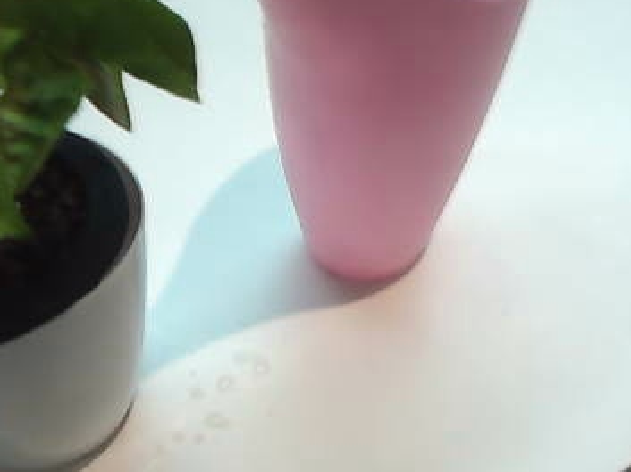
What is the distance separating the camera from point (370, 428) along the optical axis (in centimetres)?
41.1

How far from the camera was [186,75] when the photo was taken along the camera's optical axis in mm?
293

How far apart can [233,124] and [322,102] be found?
23.3 cm

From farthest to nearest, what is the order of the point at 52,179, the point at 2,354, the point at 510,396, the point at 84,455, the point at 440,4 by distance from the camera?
the point at 510,396
the point at 84,455
the point at 52,179
the point at 440,4
the point at 2,354

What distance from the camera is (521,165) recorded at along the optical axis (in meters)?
0.575

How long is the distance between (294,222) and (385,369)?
12.9 cm

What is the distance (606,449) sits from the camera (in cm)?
40.6

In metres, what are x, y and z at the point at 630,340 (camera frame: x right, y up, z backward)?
(0.179, -0.060, -0.460)

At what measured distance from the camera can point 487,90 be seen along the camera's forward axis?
38.1cm

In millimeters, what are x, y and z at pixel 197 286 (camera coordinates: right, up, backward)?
(-70, -30, -479)

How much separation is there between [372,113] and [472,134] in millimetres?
62

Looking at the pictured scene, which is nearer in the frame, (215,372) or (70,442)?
(70,442)

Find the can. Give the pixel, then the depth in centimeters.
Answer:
(399, 72), 35.1 centimeters

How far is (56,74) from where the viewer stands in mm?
268

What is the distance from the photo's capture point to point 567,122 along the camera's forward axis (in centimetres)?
61.4

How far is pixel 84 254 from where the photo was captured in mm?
314

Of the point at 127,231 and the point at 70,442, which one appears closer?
the point at 127,231

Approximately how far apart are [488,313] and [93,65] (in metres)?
0.278
